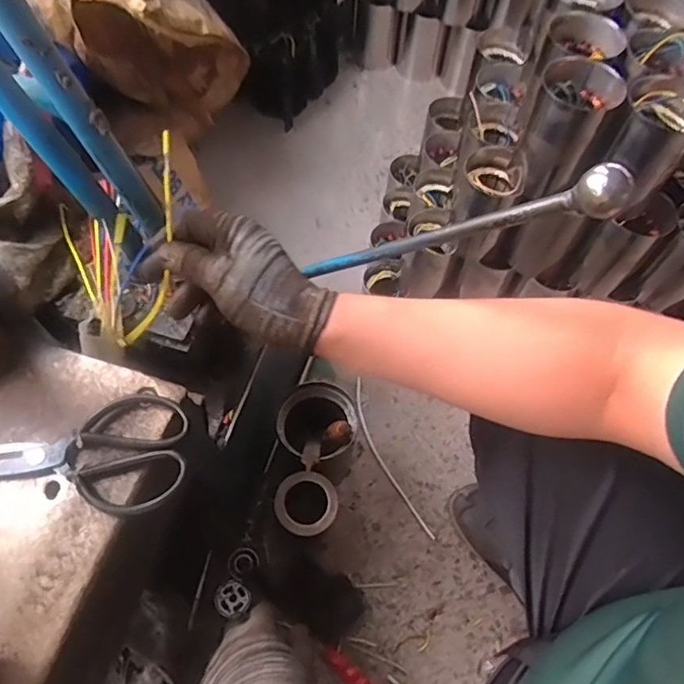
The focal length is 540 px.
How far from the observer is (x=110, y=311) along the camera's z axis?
588 mm

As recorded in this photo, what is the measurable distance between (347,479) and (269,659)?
48.3 cm

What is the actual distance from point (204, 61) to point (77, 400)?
0.789m

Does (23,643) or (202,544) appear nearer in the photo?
(23,643)

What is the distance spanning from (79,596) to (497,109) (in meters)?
0.792

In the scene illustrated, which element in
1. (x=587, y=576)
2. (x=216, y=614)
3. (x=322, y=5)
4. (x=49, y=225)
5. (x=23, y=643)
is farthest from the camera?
(x=322, y=5)

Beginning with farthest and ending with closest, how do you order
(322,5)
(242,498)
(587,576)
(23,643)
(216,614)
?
(322,5), (242,498), (216,614), (587,576), (23,643)

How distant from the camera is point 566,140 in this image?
0.640m

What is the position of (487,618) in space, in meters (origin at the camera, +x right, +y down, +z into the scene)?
(0.220, 0.422, 0.785)

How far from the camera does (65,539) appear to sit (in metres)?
0.417

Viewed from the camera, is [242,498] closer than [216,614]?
No

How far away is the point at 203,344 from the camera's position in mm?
637

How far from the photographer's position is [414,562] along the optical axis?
0.832m

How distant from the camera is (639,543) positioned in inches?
17.67

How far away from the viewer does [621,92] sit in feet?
2.041

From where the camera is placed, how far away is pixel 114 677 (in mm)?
668

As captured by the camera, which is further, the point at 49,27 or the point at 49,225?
the point at 49,27

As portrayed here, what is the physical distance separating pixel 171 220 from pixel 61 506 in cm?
24.5

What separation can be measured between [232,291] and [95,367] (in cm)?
17.5

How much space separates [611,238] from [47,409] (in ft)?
2.234

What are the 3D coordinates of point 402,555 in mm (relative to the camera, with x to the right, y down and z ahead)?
(97, 344, 837)

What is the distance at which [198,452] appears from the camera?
23.78 inches

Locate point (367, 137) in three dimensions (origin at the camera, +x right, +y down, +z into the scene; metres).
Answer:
(0.065, -0.502, 1.371)
